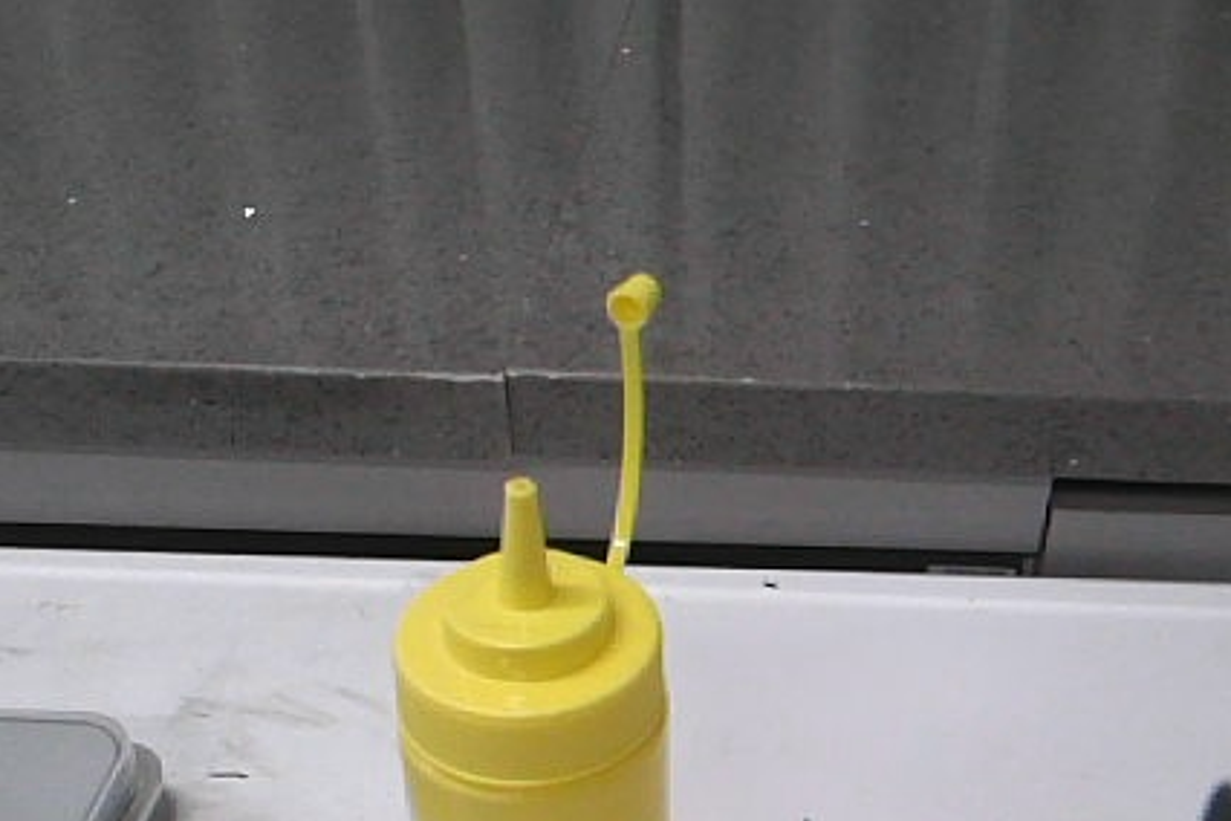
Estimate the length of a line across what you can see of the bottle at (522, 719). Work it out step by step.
True size ≈ 5.8 cm
Opposite edges: (403, 721), (666, 717)
Size in pixels = √((666 - 403)² + (721 - 717)²) = 263 px
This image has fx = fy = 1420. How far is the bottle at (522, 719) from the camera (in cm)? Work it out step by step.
Depth = focal length × true size / size in pixels = 1420 × 5.8 / 263 = 31.3 cm
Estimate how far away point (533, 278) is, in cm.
62.1
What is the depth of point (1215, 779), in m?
0.517
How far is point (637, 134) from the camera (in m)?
0.771
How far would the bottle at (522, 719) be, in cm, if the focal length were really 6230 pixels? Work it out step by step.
Depth = focal length × true size / size in pixels = 6230 × 5.8 / 263 = 137.4 cm
